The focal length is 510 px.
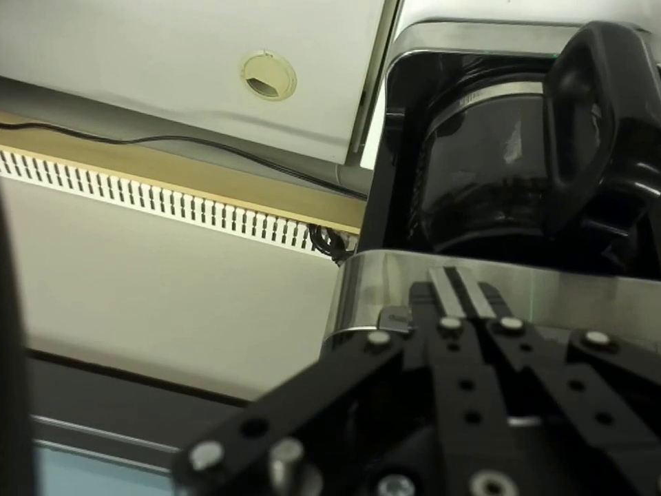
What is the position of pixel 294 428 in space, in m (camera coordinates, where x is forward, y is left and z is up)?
(0.092, 0.006, -0.033)

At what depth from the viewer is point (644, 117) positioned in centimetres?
22.6

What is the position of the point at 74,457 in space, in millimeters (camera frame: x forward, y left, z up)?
(494, 242, -199)

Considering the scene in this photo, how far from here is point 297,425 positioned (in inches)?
3.66

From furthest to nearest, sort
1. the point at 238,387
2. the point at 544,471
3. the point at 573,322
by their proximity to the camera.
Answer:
the point at 238,387
the point at 573,322
the point at 544,471

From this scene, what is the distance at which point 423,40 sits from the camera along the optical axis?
1.201ft

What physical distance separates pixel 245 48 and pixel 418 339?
54.6 cm

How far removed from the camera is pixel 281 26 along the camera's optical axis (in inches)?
22.20

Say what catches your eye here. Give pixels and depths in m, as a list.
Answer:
- small rectangular button (393, 319): 0.219 m

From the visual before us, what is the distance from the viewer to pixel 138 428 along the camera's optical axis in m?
0.49

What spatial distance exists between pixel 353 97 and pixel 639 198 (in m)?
0.43

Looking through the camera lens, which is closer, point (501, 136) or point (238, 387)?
point (501, 136)

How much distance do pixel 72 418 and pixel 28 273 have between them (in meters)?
0.20

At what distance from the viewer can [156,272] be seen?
1.993 ft

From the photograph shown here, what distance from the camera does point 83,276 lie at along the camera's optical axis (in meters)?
0.60

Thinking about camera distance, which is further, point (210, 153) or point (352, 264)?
point (210, 153)

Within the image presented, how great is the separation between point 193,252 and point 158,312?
0.09 meters

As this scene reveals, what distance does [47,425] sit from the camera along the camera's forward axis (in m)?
0.49
